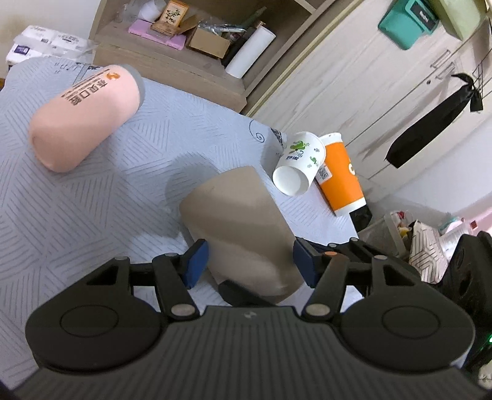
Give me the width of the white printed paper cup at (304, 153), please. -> 0.054 m
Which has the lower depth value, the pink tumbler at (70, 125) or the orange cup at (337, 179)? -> the pink tumbler
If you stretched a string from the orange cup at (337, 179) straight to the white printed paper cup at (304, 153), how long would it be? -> 0.100 m
